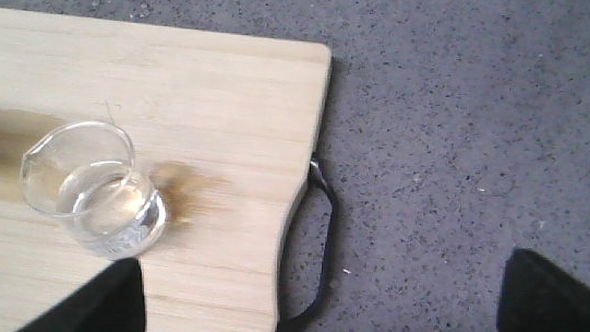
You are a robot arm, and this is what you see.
Prompt: What is the fingertip distance to the black loop handle at [287, 328]?
Response: About 6.1 inches

